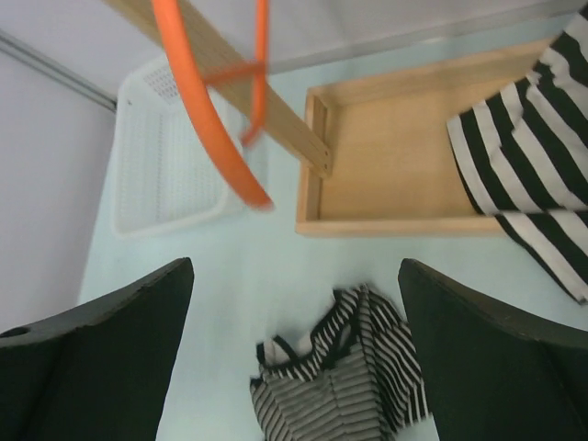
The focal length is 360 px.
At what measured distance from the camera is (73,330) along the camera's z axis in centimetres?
7.7

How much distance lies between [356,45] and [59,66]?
661 mm

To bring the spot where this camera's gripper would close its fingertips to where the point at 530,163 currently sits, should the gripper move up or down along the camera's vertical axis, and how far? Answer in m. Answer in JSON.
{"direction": "up", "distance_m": 0.089}

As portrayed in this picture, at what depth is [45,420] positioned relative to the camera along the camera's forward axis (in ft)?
0.216

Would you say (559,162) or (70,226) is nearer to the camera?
(559,162)

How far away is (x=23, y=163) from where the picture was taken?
766 mm

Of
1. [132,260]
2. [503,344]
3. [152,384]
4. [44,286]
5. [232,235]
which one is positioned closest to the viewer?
[503,344]

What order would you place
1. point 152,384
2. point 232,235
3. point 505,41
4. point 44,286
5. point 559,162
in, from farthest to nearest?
point 44,286
point 232,235
point 505,41
point 559,162
point 152,384

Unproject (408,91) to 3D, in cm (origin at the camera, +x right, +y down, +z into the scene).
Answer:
(16.7, -20.0, 54.2)

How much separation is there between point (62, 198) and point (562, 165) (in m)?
0.966

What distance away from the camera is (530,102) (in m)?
0.450

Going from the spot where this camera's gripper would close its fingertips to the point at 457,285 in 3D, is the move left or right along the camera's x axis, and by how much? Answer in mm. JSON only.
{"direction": "right", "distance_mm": 49}

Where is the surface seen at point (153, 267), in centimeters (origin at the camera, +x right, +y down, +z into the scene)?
(-28.8, 8.9, 71.4)

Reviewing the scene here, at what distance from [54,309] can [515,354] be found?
0.989 m

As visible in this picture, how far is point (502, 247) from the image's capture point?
1.478 feet

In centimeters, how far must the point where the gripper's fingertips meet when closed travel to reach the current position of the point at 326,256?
40.9

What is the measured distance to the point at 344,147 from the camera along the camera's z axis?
580mm

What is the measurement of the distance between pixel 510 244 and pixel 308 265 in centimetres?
28.0

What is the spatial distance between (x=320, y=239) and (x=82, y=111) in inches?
28.15

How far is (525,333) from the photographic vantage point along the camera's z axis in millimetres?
73

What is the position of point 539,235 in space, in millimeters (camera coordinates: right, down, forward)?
(271, 14, 399)

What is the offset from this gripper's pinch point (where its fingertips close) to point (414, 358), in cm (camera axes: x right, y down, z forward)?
(14.2, 14.7, 28.2)

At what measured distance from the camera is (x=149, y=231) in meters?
0.594

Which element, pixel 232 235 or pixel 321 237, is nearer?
pixel 321 237

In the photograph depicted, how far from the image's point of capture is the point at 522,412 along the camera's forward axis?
70mm

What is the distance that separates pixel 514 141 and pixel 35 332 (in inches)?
20.12

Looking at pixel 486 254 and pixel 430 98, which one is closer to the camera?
pixel 486 254
